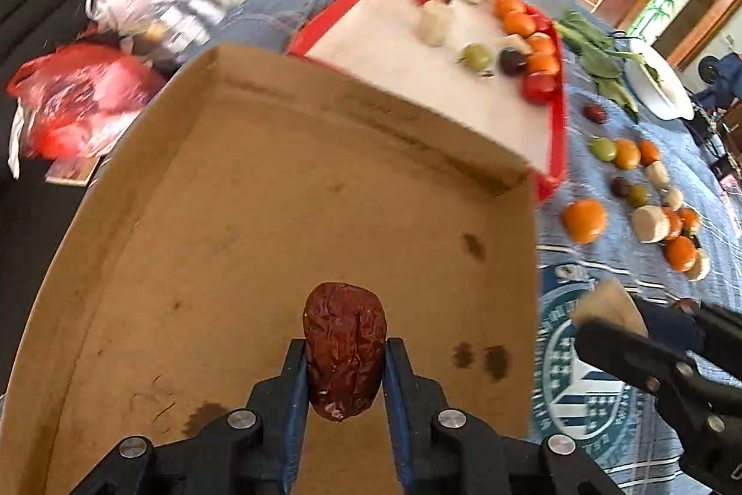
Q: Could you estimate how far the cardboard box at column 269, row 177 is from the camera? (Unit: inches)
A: 7.4 in or so.
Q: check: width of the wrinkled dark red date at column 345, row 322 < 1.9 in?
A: Yes
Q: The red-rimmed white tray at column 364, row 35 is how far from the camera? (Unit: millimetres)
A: The depth is 262 mm.
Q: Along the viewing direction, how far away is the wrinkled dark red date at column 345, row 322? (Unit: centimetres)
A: I'd say 10.8 cm.
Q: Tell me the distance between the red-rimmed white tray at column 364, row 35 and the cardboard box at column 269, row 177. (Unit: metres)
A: ~0.168 m
